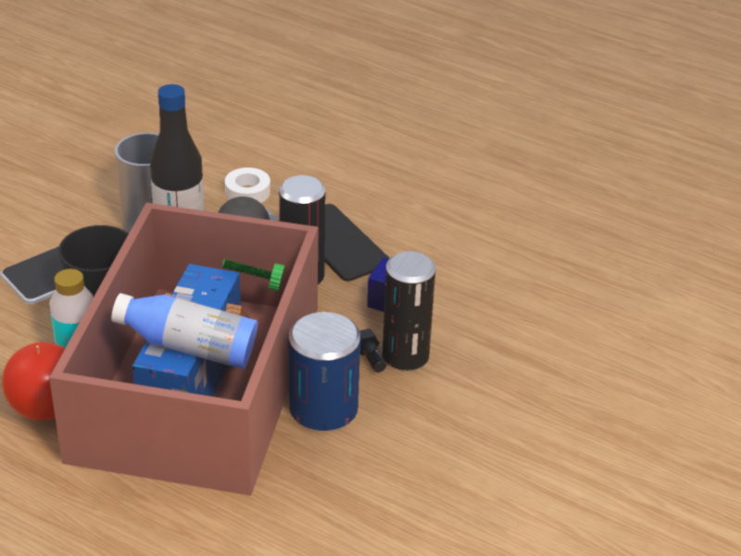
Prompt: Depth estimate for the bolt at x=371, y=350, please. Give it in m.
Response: 1.59 m

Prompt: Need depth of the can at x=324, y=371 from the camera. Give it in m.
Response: 1.46 m

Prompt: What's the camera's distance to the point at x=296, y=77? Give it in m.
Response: 2.08 m

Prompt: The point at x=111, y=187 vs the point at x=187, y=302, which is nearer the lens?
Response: the point at x=187, y=302

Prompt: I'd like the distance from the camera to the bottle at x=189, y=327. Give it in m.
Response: 1.44 m

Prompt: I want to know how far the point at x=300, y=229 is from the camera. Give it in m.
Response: 1.60 m

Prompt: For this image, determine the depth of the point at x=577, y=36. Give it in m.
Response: 2.20 m

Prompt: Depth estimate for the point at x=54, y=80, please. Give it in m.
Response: 2.06 m

